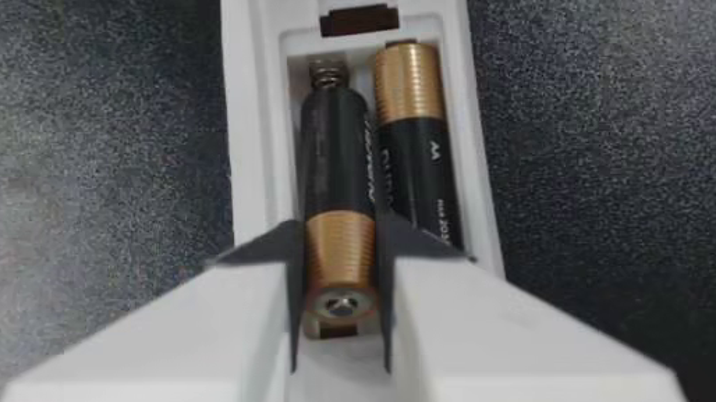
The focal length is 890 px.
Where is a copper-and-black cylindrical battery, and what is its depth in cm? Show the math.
Location: (413, 131)
Edges: (380, 152), (449, 143)
Size in pixels = √((449 - 380)² + (152 - 143)²) = 70 px
Real size ≈ 1.4 cm
Depth = focal length · real size / size in pixels = 890 · 1.4 / 70 = 17.8 cm
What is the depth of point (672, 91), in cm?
19.7
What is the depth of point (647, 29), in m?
0.200
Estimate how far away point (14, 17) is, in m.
0.208
